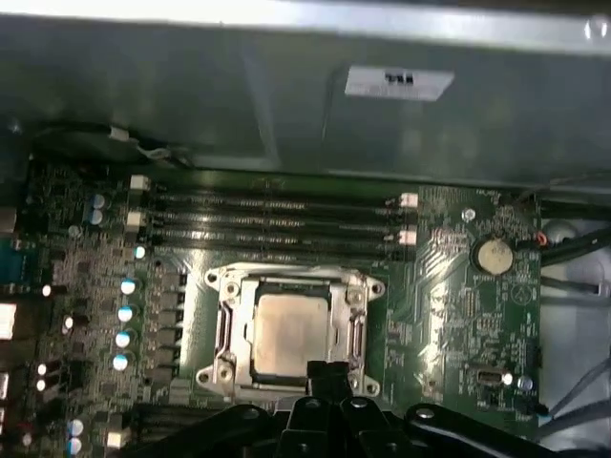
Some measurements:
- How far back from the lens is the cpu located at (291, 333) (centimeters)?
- 20.6 centimeters or so.
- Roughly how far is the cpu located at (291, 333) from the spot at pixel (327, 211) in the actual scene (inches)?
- Just about 2.8 inches.
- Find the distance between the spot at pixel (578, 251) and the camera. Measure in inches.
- The spot at pixel (578, 251) sits about 9.0 inches away.
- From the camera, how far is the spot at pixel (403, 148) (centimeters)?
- The spot at pixel (403, 148) sits about 17.2 centimeters away.
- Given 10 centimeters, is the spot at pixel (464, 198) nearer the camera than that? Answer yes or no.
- No.
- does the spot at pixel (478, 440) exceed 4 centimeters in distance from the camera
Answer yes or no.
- Yes.
